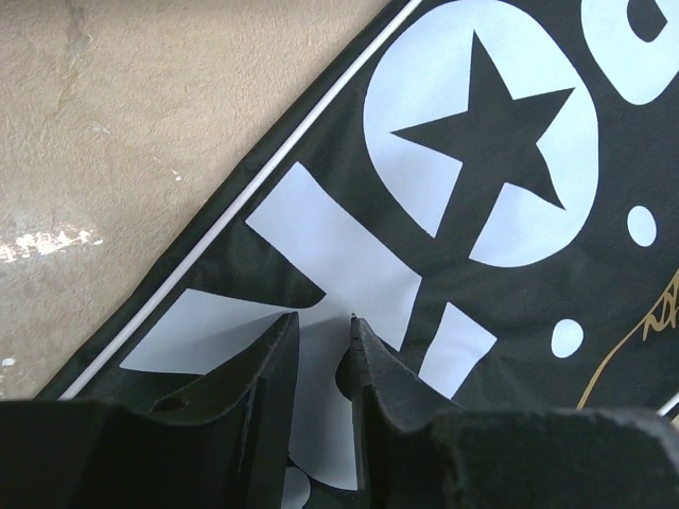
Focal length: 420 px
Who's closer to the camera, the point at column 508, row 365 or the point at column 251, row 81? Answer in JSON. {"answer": "point at column 251, row 81"}
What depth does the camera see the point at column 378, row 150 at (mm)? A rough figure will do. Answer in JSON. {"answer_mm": 151}
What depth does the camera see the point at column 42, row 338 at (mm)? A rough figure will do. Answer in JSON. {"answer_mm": 128}
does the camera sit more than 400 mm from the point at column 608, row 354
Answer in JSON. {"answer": false}
